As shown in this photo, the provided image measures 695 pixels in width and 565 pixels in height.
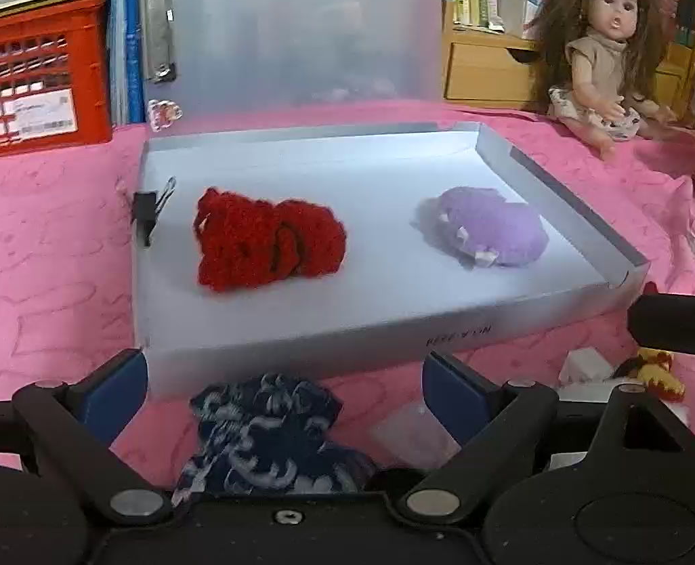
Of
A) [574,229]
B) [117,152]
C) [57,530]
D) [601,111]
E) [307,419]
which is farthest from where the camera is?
[601,111]

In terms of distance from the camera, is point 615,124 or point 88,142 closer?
point 88,142

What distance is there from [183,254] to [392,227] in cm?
14.1

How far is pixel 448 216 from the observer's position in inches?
12.32

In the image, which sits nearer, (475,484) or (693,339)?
(475,484)

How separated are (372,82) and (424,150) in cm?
12.3

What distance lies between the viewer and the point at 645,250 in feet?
1.196

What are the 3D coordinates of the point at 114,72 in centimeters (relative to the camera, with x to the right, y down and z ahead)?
(-22.1, -20.1, 41.8)

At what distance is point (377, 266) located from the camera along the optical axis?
0.309m

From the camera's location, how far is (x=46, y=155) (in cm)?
40.1

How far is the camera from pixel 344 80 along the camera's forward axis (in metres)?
0.494

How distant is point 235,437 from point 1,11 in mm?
402

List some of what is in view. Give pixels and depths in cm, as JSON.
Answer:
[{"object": "grey tray", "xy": [526, 328], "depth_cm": 26.9}]

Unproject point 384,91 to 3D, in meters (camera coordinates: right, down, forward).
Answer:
(0.043, -0.202, 0.513)

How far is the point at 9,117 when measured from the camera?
1.245 feet

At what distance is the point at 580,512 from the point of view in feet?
0.192

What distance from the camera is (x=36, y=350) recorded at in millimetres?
226

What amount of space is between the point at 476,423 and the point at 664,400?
0.145 meters
